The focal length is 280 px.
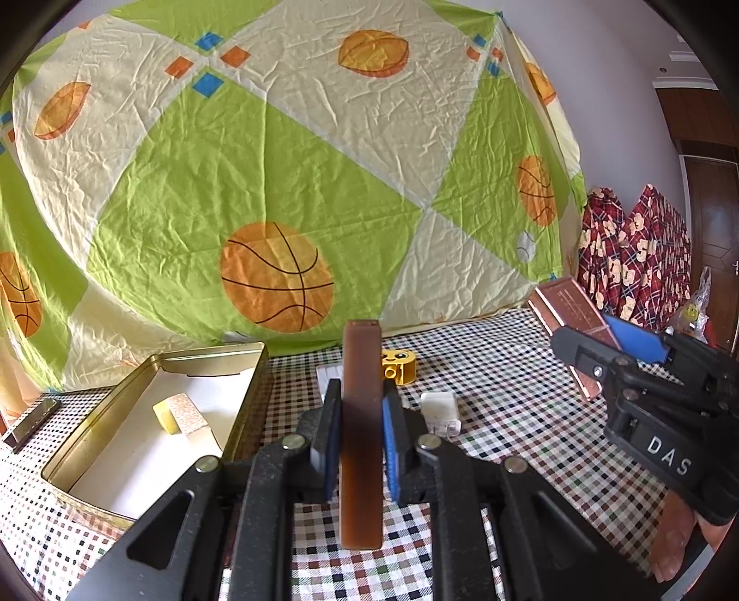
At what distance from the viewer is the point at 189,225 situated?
306 mm

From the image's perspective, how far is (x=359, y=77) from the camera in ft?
1.057

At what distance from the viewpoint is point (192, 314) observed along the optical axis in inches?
13.47

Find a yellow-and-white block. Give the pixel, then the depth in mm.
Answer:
(178, 412), 214 mm

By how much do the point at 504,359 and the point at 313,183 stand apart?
0.359 m

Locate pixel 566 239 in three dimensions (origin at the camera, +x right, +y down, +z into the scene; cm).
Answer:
(54.9, -20.4, 58.8)

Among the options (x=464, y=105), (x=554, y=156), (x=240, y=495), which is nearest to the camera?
(x=240, y=495)

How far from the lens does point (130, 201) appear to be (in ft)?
0.863

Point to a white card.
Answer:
(326, 375)

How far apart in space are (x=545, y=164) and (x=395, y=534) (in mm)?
703

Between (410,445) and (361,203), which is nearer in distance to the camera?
(410,445)

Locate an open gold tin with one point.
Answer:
[250, 370]

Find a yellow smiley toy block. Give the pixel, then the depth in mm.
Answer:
[400, 368], 331 mm

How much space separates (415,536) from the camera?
14.2 centimetres

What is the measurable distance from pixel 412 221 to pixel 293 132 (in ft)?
0.721

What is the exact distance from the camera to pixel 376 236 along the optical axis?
0.397 m

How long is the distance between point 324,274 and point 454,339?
22.7 centimetres

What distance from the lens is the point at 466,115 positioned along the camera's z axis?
15.43 inches

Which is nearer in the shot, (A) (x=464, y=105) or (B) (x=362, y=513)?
(B) (x=362, y=513)

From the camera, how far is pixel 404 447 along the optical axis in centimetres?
7.4

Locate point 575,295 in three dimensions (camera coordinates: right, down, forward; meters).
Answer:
(0.132, -0.013, 0.136)

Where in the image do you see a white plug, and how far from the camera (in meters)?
[441,412], 0.243 meters

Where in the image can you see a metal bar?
(33, 423)
